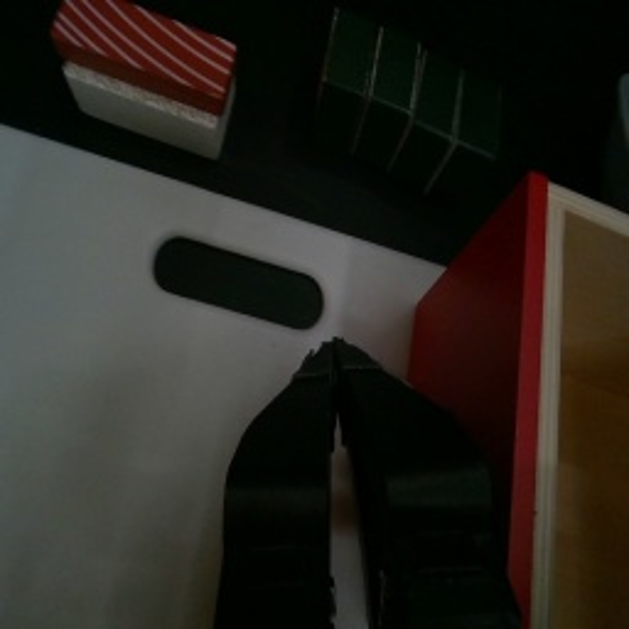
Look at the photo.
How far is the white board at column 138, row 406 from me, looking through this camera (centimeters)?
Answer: 20 cm
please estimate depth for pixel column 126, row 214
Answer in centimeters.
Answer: 22 cm
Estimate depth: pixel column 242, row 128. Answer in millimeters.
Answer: 246 mm
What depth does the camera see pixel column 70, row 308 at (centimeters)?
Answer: 20 cm
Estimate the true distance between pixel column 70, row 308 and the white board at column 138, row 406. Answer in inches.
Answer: 2 in
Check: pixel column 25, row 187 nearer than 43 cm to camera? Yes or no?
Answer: yes
